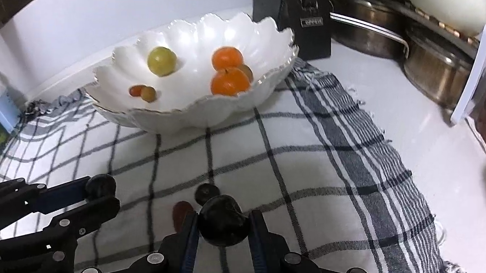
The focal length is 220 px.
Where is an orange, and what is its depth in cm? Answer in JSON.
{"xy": [229, 81], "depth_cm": 23.9}
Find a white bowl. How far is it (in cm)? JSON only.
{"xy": [260, 36], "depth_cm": 30.3}
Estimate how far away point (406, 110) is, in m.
0.228
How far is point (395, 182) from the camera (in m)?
0.166
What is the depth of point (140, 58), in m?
0.338
